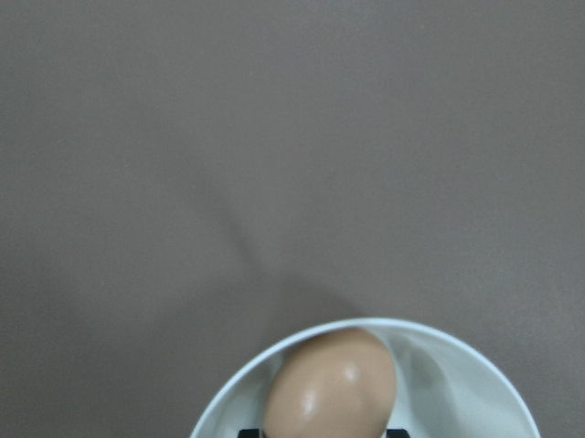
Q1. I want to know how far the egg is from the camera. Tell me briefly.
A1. Approximately 14.7 centimetres.

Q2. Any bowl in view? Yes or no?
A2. Yes.

